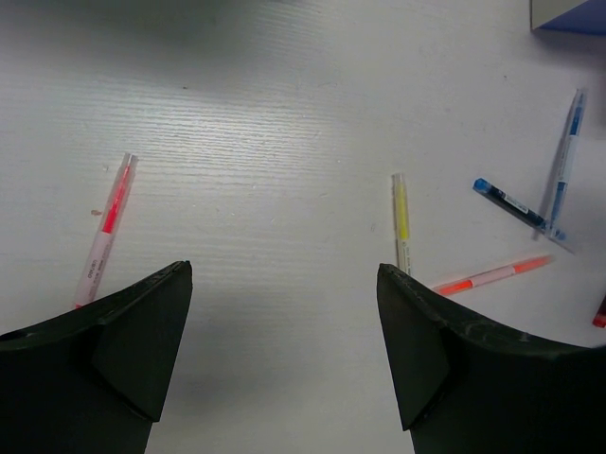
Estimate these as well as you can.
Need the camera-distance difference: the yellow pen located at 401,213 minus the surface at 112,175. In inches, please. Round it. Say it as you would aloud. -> two inches
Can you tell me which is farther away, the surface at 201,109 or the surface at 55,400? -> the surface at 201,109
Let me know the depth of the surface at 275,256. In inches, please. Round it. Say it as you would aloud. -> eleven inches
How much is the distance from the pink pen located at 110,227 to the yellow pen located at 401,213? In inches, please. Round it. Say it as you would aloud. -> eight inches
